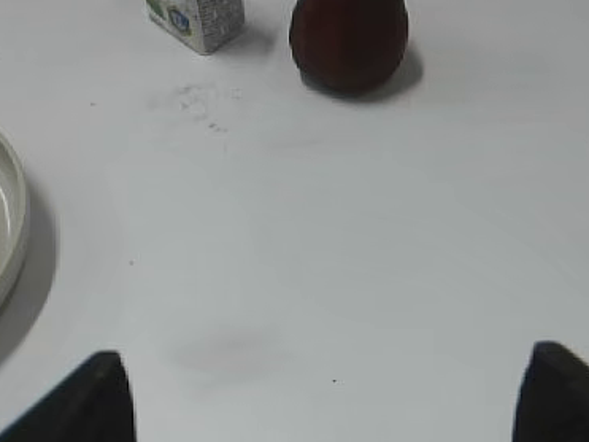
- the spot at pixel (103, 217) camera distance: 44.6 cm
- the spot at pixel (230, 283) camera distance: 40.5 cm
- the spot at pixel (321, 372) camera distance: 36.8 cm
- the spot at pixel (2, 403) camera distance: 37.8 cm
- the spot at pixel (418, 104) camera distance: 48.1 cm
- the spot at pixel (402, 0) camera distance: 46.1 cm
